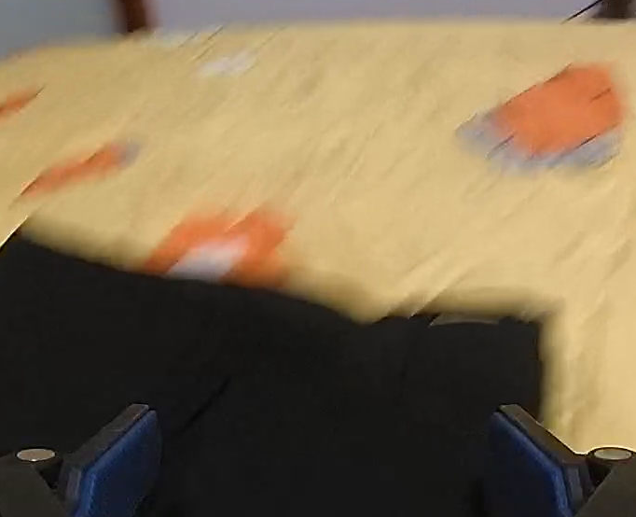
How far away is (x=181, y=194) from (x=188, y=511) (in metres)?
0.26

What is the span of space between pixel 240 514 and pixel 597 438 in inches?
4.67

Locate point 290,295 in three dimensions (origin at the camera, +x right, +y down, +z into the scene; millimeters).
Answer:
(-10, 14, 260)

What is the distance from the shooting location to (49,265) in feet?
1.04

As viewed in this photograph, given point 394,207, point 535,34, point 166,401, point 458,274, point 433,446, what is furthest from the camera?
point 535,34

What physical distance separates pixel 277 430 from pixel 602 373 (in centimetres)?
12.1

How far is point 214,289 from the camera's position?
276mm

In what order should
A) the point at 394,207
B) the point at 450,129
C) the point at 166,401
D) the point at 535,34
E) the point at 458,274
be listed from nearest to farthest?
the point at 166,401 < the point at 458,274 < the point at 394,207 < the point at 450,129 < the point at 535,34

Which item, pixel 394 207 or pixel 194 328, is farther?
pixel 394 207

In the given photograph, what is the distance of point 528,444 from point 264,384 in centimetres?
12.6

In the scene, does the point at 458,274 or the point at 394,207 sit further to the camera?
the point at 394,207

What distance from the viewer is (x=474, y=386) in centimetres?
20.3

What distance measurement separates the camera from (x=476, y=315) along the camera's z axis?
0.750ft

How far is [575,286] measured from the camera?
11.20 inches

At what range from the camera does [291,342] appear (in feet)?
0.78

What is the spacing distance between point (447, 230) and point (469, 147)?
0.10 m

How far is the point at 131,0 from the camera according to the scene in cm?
156.1

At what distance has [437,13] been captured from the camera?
4.460 ft

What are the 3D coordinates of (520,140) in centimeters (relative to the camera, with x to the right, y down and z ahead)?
(12.6, -7.4, 41.5)

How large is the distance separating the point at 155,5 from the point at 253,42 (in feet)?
3.21

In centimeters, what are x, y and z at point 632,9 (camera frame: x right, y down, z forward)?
(49.8, -39.4, 97.0)

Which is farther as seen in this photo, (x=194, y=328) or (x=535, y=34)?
(x=535, y=34)

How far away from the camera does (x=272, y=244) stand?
34.7 cm
